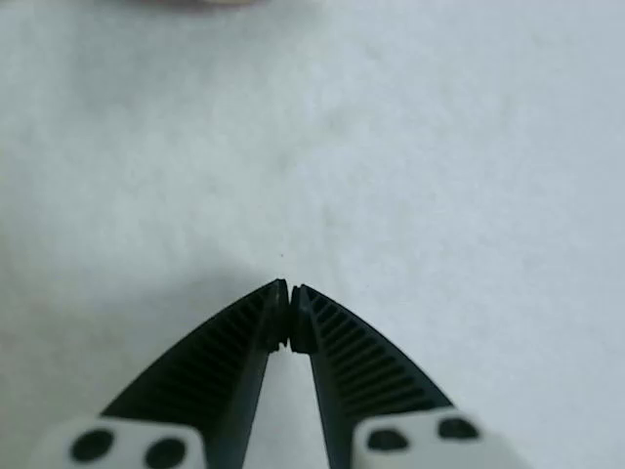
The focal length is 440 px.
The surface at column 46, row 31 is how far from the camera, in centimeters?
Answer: ~12.8 centimeters
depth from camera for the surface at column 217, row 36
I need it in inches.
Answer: ~5.4 inches
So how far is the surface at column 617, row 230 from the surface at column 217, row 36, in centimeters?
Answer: ~15.2 centimeters
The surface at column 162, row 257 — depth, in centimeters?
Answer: ~13.1 centimeters
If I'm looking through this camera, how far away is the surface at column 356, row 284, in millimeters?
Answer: ~142 millimeters
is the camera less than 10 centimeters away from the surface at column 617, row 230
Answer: no
